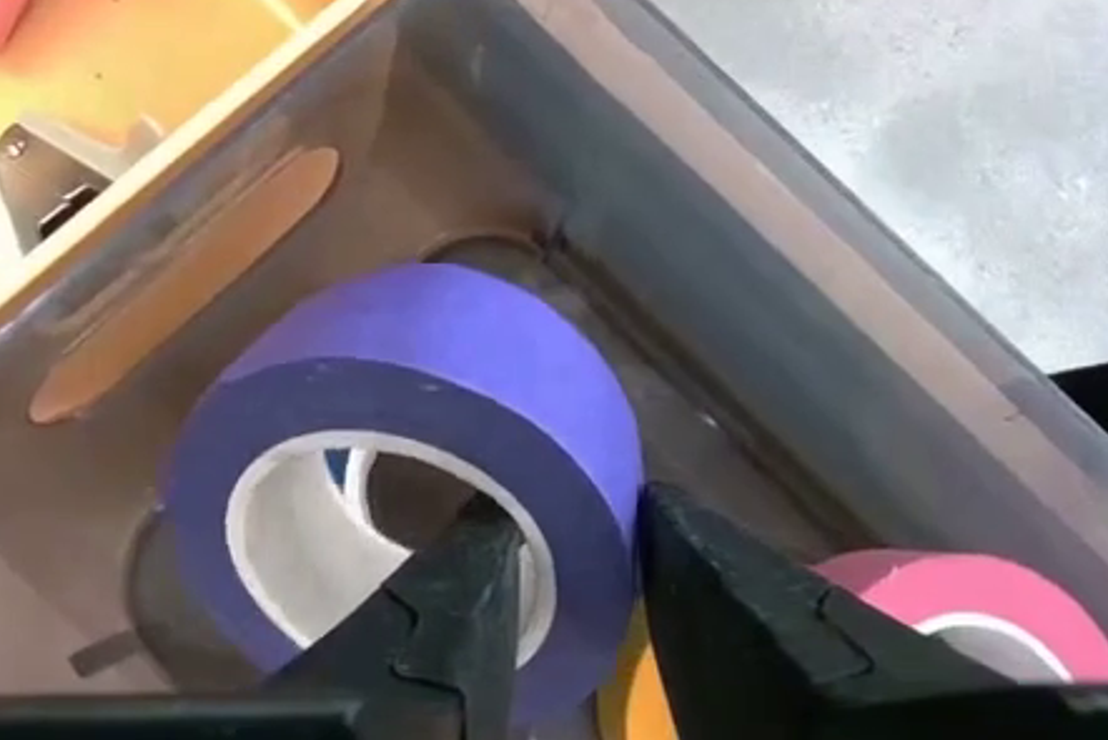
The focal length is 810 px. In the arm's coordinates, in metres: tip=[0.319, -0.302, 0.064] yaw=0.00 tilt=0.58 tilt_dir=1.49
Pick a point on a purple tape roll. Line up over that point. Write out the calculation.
Purple tape roll: at (424, 435)
Where the gripper would land: (593, 509)
Gap right in the picture ≈ -0.021 m
Gap up in the picture ≈ 0.007 m
Picture right, in the arm's axes = (cos(yaw), sin(yaw)) = (cos(0.00), sin(0.00)) = (1.000, 0.000)
Picture up, in the arm's axes = (-sin(yaw), cos(yaw)) = (0.000, 1.000)
Move = gap right × picture right + gap up × picture up = -0.021 × (1.000, 0.000) + 0.007 × (0.000, 1.000) = (-0.021, 0.007) m
New position = tip + move = (0.319, -0.302) + (-0.021, 0.007) = (0.298, -0.295) m
Length of the move = √((-0.021)² + 0.007²) = 0.022 m
Lined up before moving (within 0.02 m)? 0.022 ≥ 0.02, so no
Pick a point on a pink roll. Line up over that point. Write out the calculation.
Pink roll: at (973, 605)
Where the gripper would land: (593, 509)
Gap right in the picture ≈ 0.063 m
Gap up in the picture ≈ -0.014 m
Picture right, in the arm's axes = (cos(yaw), sin(yaw)) = (cos(0.00), sin(0.00)) = (1.000, 0.000)
Picture up, in the arm's axes = (-sin(yaw), cos(yaw)) = (0.000, 1.000)
Move = gap right × picture right + gap up × picture up = 0.063 × (1.000, 0.000) + (-0.014) × (0.000, 1.000) = (0.063, -0.014) m
New position = tip + move = (0.319, -0.302) + (0.063, -0.014) = (0.382, -0.316) m
Length of the move = √(0.063² + (-0.014)²) = 0.065 m
Lined up before moving (within 0.02 m)? 0.065 ≥ 0.02, so no
